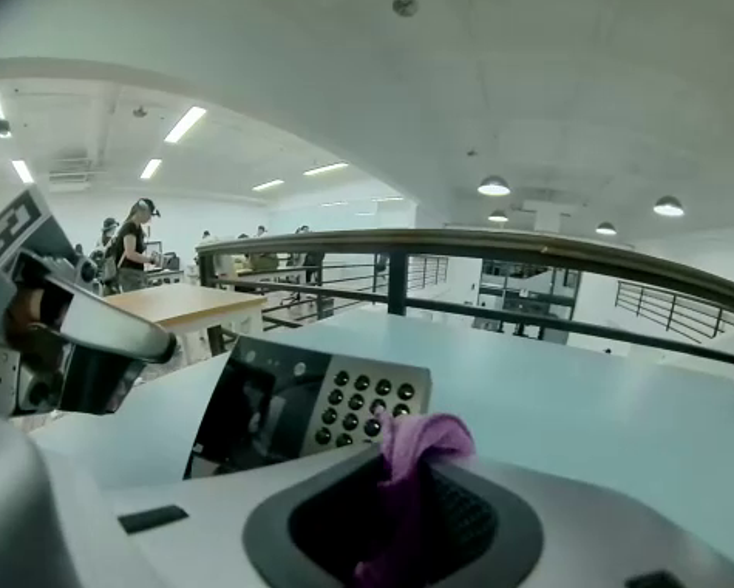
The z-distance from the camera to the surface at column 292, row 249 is 1020 mm.
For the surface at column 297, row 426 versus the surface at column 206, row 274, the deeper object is the surface at column 206, row 274.
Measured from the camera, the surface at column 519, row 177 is 3960 mm away.
